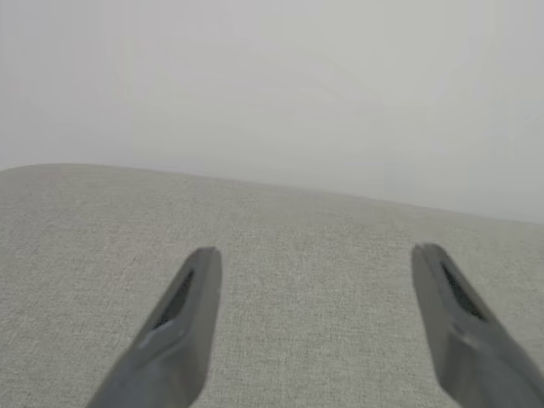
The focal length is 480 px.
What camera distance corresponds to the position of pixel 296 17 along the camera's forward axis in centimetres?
57.9

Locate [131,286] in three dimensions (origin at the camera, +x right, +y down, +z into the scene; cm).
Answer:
(-9.5, 5.5, 33.9)

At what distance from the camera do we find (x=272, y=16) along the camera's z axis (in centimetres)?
58.1

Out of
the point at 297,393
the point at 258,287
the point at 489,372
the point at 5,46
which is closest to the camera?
the point at 489,372

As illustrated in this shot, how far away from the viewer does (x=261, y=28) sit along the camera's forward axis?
58.9 centimetres

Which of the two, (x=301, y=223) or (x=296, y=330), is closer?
(x=296, y=330)

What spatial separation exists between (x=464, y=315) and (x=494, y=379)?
0.040ft

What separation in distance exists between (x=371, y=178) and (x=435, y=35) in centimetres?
20.9

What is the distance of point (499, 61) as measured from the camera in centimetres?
59.1

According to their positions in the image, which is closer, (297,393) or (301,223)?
(297,393)

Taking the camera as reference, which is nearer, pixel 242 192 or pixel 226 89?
pixel 242 192

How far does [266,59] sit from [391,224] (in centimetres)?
28.9

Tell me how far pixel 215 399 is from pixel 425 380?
0.396ft

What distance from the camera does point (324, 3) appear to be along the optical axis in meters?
0.569

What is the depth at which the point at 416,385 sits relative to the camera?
0.275 m

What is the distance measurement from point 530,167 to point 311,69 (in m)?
0.347

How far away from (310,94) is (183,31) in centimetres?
17.5

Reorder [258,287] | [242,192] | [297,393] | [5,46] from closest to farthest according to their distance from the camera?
[297,393] < [258,287] < [242,192] < [5,46]

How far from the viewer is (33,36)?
60.8 centimetres

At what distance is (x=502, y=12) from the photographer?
0.561 m

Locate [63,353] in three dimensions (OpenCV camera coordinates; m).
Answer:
(-0.117, 0.084, 0.285)

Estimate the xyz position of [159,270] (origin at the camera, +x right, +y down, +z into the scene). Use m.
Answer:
(-0.080, 0.047, 0.356)

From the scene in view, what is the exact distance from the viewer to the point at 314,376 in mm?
277
